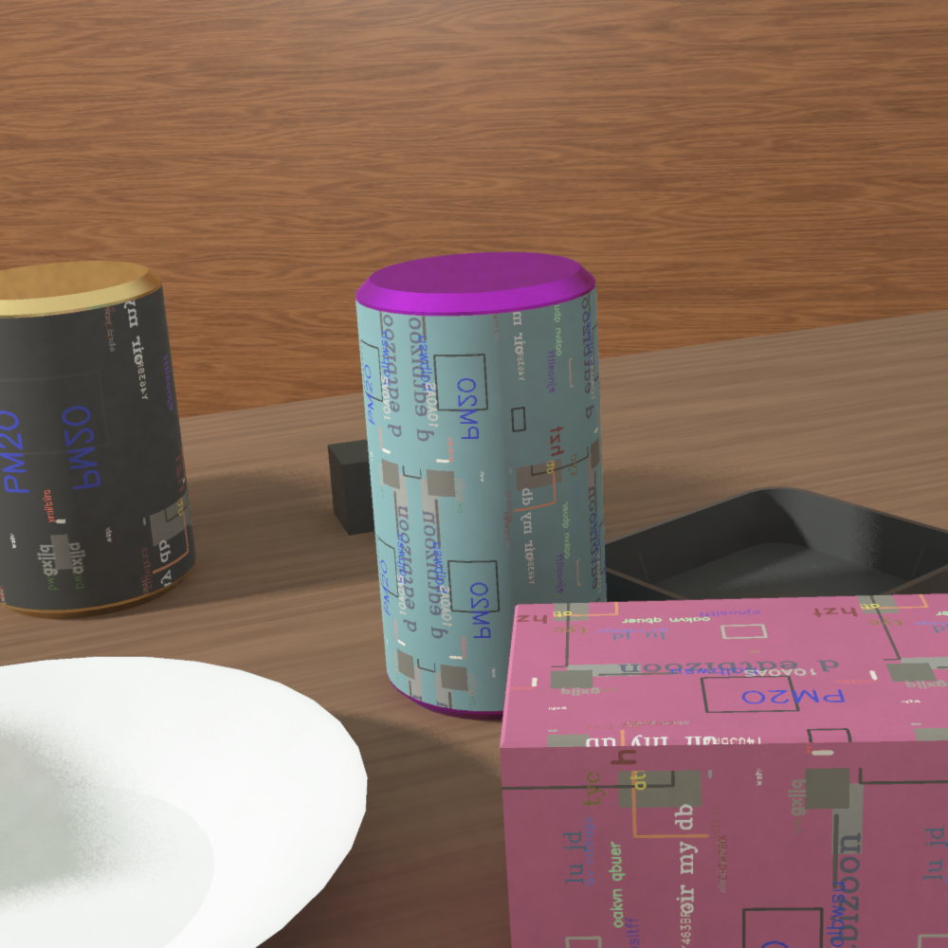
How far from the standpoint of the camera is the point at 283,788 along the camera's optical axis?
0.37m

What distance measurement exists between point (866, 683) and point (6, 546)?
31.3 centimetres

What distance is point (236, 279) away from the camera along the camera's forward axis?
3210 mm

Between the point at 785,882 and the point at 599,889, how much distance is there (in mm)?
35

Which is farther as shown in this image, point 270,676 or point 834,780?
point 270,676

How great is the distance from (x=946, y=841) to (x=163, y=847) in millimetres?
184

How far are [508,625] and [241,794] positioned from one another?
8.5 cm

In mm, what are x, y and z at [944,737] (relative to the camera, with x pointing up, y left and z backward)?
(-48, -85, -273)

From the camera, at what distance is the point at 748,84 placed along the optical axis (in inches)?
111.36

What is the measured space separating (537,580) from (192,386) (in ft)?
9.80

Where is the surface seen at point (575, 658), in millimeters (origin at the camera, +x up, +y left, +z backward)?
(-38, -21, -312)

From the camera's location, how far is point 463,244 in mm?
3063

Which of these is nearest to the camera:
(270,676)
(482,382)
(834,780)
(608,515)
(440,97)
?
(834,780)

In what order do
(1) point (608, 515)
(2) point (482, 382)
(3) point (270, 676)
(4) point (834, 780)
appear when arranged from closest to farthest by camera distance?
(4) point (834, 780) < (2) point (482, 382) < (3) point (270, 676) < (1) point (608, 515)

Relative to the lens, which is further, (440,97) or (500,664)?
(440,97)

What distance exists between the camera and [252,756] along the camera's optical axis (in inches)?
15.10

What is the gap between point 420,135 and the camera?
9.883ft

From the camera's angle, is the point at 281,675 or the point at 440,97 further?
the point at 440,97

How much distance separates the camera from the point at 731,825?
28.1 centimetres

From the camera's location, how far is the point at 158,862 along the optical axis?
0.36 metres

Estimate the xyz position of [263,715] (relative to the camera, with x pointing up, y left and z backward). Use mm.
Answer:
(-63, 55, -393)

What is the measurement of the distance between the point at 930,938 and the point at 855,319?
274.2cm

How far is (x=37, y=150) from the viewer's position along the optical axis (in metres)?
3.23
